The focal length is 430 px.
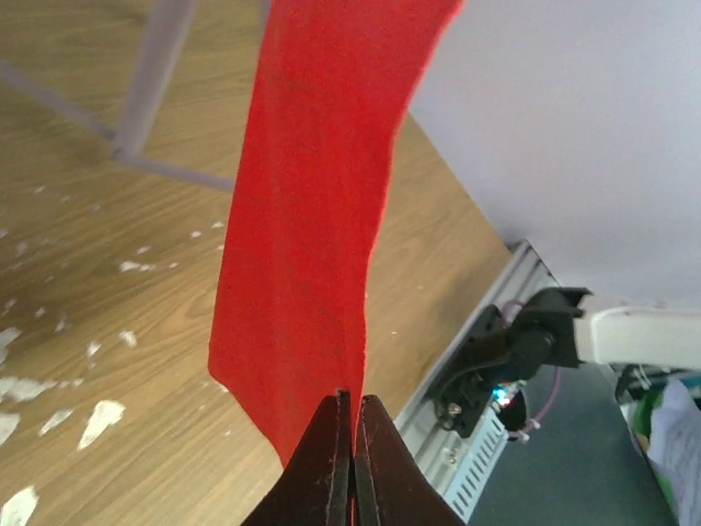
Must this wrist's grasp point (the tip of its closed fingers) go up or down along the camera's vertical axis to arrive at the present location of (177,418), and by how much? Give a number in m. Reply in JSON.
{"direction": "down", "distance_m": 0.078}

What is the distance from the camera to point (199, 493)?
30.7cm

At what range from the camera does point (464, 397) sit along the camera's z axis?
1.606 ft

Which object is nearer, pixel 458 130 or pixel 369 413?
pixel 369 413

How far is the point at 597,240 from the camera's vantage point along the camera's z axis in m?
0.690

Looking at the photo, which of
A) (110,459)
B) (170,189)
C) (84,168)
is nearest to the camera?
(110,459)

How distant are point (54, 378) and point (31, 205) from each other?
0.432ft

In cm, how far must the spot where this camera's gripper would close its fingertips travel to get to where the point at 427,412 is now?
40.1

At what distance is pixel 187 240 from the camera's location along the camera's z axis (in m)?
0.381

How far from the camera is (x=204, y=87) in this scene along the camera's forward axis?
464 millimetres

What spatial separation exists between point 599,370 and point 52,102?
82.9 centimetres

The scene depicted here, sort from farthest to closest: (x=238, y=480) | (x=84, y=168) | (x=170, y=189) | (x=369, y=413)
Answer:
(x=170, y=189) → (x=84, y=168) → (x=238, y=480) → (x=369, y=413)

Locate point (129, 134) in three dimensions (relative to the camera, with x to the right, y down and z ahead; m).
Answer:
(-0.163, -0.099, 0.317)

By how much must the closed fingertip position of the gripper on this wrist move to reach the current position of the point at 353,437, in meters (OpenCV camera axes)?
(0.000, -0.004, -0.020)

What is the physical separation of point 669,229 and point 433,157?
14.28 inches

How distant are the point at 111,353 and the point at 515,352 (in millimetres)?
373

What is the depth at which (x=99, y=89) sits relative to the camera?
1.275 feet

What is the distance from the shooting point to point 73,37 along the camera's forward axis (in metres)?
0.395

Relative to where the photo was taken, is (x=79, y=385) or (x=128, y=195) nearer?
(x=79, y=385)

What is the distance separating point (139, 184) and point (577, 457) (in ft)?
2.095

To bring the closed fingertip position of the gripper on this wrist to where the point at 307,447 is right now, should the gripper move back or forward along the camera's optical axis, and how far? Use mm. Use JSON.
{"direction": "back", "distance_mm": 27}

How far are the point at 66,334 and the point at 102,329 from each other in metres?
0.023

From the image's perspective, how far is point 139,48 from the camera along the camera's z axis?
434mm

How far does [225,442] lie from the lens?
0.332 meters

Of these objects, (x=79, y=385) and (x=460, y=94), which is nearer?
(x=79, y=385)

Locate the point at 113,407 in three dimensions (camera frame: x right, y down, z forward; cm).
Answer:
(-16.4, 9.7, 29.7)

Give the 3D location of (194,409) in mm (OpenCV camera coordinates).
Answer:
(-118, 109, 328)
